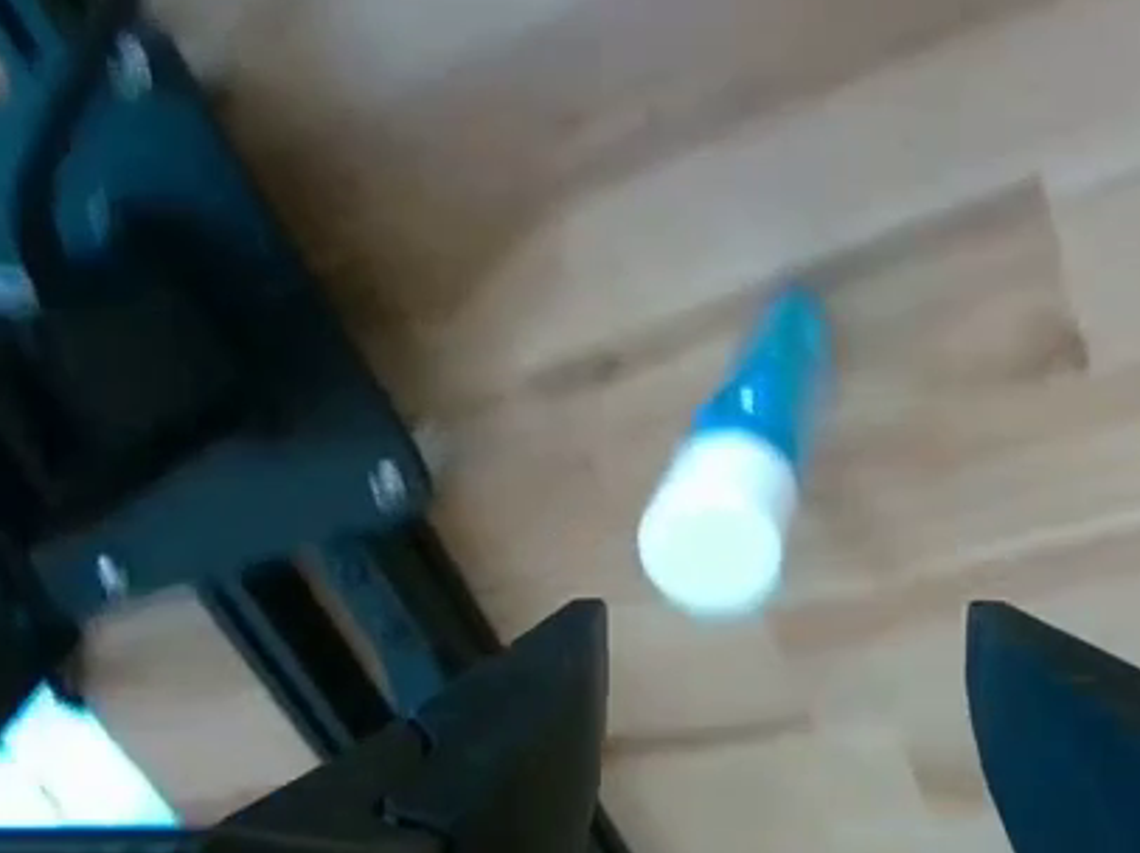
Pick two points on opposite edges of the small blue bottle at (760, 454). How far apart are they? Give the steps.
Physical span ≈ 2.0 cm
Edges: (687, 437), (805, 465)
Apparent span = √((805 - 687)² + (465 - 437)²) = 121 px
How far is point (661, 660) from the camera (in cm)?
26.8
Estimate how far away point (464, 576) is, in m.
0.268
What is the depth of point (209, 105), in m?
0.195
